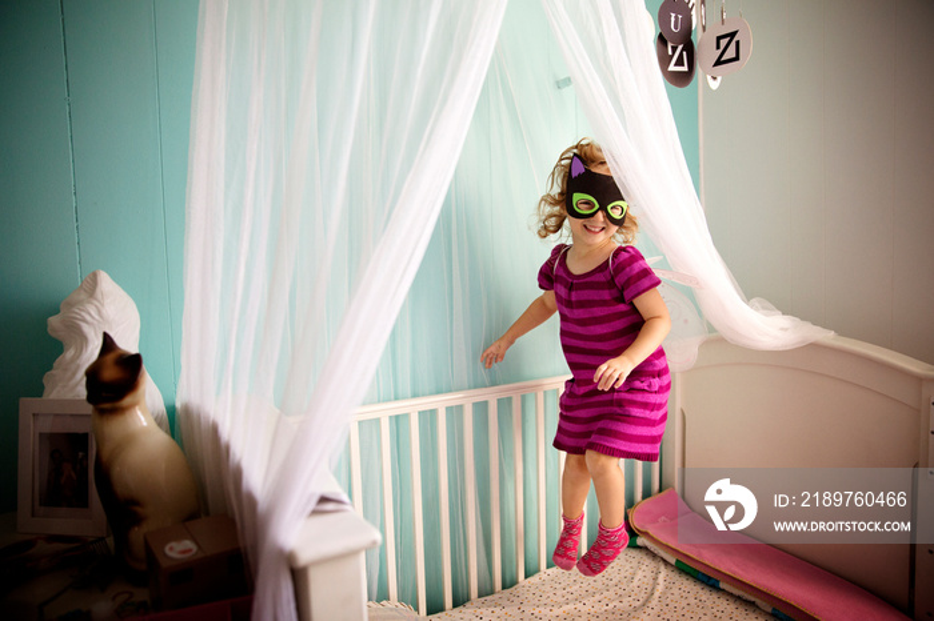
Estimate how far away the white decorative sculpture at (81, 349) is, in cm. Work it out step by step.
Edge pixels: (96, 270), (169, 432)
True size ≈ 37.1 cm
Size in the image = sqrt((169 - 96)^2 + (432 - 270)^2) = 178 px
Focal length ≈ 550 px
Distance from the camera = focal length * true size / size in the image = 550 * 37.1 / 178 = 114.6 cm
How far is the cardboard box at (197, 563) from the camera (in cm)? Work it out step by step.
Edge pixels: (147, 573), (243, 554)
True size ≈ 14.6 cm
Size in the image = sqrt((243 - 147)^2 + (573 - 554)^2) = 98 px
Distance from the camera = focal length * true size / size in the image = 550 * 14.6 / 98 = 81.9 cm
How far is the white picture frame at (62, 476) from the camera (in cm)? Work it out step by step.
Edge pixels: (62, 399), (62, 535)
True size ≈ 27.0 cm
Size in the image = 535 - 399 = 136 px
Distance from the camera = focal length * true size / size in the image = 550 * 27.0 / 136 = 109.2 cm
